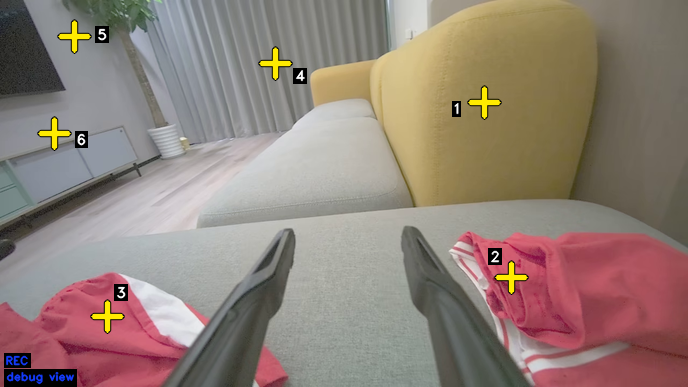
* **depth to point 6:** 2.14 m
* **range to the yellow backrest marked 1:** 0.46 m
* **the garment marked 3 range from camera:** 0.27 m
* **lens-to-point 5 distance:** 2.31 m
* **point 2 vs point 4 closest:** point 2
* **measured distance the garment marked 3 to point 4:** 3.80 m
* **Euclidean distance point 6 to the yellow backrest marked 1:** 3.25 m
